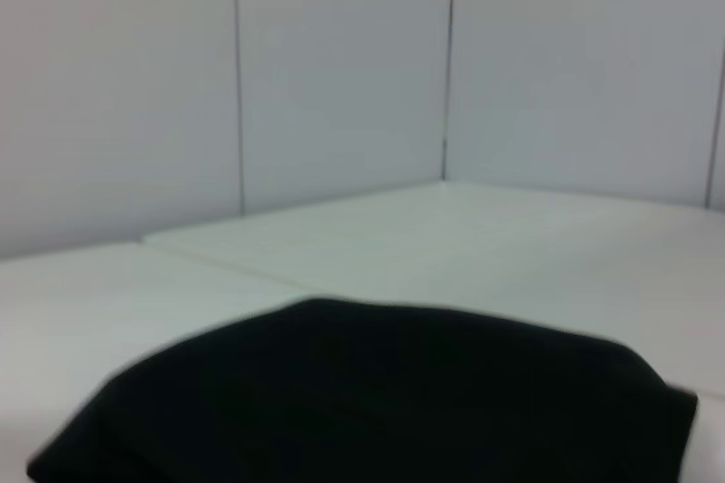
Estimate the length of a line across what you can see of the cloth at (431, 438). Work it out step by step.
Real size ≈ 30.9 cm
Endpoints: (54, 438), (687, 438)
Size in the image = 687 - 54 = 633 px
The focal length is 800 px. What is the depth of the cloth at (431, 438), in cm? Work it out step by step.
Distance = focal length × real size / size in the image = 800 × 30.9 / 633 = 39.1 cm
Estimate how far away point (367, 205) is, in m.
1.128
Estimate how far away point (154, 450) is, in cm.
38.3
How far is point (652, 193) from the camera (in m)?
1.083
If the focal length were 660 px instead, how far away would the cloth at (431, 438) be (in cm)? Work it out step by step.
Distance = focal length × real size / size in the image = 660 × 30.9 / 633 = 32.2 cm
